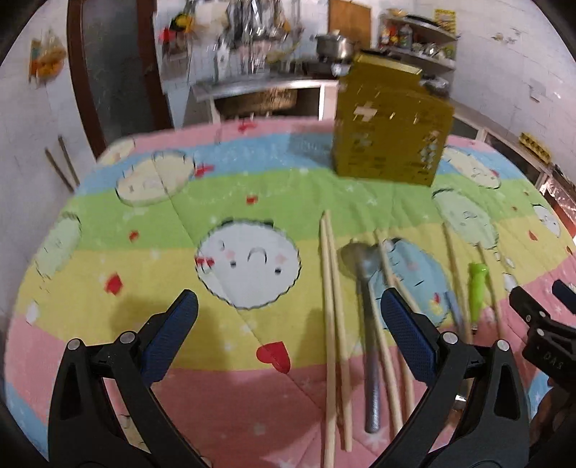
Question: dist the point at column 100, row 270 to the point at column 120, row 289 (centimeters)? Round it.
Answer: It's about 5 centimeters.

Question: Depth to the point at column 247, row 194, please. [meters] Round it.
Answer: Depth: 0.26 meters.

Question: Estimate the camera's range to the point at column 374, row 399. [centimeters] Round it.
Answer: 11 centimeters.

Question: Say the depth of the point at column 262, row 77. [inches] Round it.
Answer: The point at column 262, row 77 sits about 41 inches away.

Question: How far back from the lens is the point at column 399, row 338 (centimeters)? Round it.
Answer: Its depth is about 8 centimeters.

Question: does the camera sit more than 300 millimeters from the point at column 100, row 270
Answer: No.

